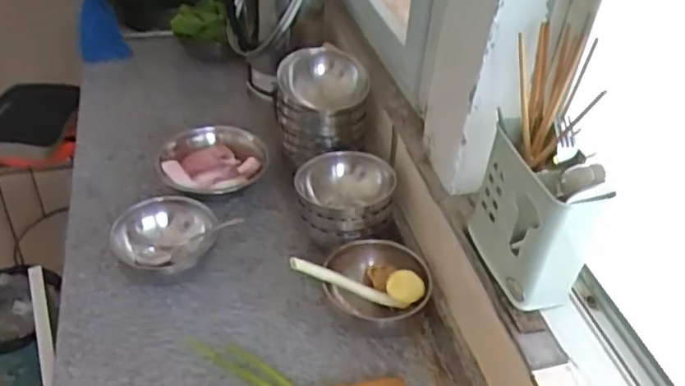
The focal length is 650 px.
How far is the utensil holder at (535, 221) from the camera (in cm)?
70.5
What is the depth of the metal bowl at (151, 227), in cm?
92.6
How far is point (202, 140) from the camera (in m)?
1.06
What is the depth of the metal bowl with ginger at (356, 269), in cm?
88.1
